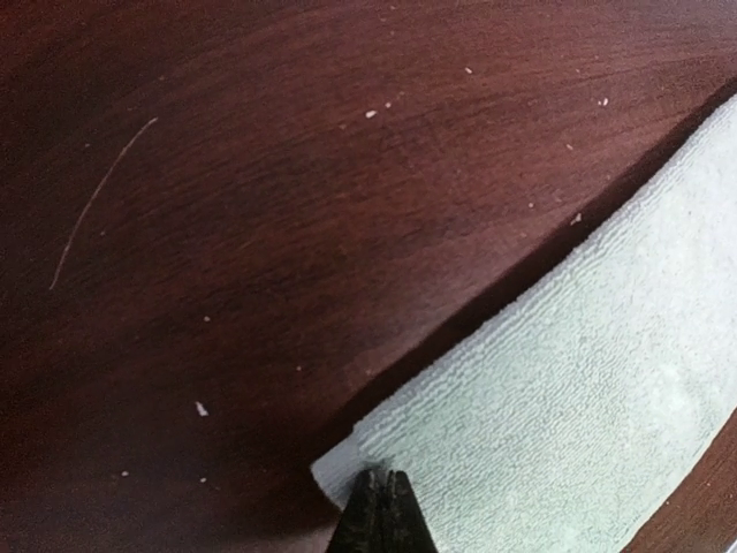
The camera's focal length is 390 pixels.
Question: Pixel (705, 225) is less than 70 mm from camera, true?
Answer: No

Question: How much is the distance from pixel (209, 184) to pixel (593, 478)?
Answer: ~154 mm

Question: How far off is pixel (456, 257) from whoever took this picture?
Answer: ~102 mm

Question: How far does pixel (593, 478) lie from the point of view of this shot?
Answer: ~113 mm

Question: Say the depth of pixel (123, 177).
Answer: ~83 mm

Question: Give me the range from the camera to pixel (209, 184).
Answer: ~88 mm

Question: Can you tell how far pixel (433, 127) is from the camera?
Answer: ~98 mm

